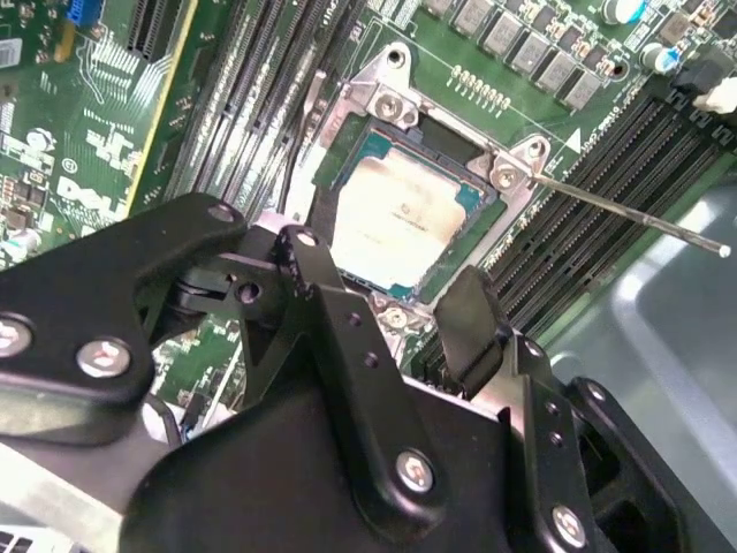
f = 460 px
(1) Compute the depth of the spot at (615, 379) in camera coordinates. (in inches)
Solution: 6.6
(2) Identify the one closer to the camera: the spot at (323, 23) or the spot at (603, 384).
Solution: spot at (323, 23)
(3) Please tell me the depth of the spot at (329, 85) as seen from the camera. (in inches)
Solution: 5.8
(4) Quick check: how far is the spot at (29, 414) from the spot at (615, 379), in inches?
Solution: 6.9
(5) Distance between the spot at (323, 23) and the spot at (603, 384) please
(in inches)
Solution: 6.2
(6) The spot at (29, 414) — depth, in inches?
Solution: 2.2
